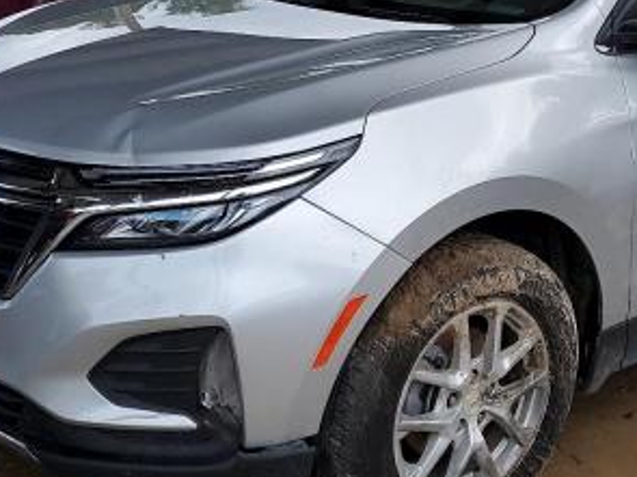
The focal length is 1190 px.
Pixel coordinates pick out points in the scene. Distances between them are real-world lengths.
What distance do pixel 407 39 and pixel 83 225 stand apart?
0.95m

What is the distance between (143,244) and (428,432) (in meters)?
0.83

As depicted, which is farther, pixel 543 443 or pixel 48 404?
pixel 543 443

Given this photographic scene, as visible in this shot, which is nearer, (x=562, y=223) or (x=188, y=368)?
(x=188, y=368)

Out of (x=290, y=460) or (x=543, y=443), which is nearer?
(x=290, y=460)

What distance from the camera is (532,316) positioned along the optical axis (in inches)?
113

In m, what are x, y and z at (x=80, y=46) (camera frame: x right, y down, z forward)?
(-0.60, -0.49, 3.10)

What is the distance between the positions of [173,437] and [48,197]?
1.81 feet

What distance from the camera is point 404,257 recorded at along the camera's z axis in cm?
255

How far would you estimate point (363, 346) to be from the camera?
2574 millimetres

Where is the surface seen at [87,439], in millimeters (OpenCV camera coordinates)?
(-463, 404, 2508)

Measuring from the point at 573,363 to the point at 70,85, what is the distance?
4.62 feet

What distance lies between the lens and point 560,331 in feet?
9.64

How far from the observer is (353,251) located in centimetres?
246

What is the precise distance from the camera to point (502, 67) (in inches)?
110

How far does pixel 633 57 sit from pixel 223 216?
1247 mm

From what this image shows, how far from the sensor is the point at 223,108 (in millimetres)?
2547

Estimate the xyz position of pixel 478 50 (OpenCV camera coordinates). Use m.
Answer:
(0.38, -0.45, 2.83)

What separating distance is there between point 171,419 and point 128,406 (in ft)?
0.30

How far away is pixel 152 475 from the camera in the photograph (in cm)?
252

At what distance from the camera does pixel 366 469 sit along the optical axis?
2.63m
